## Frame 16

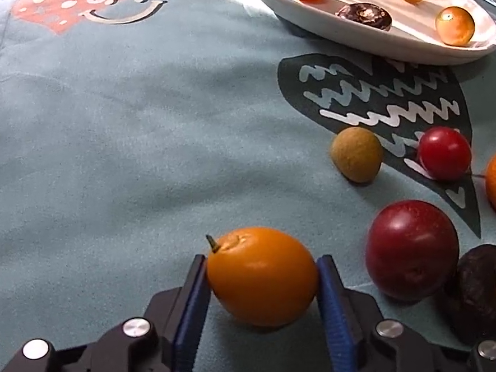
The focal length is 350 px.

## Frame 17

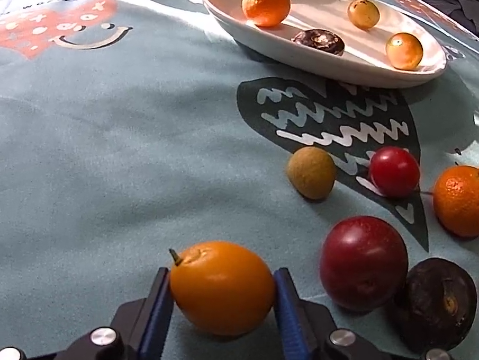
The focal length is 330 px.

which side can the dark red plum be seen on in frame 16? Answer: right
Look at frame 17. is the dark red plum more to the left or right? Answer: right
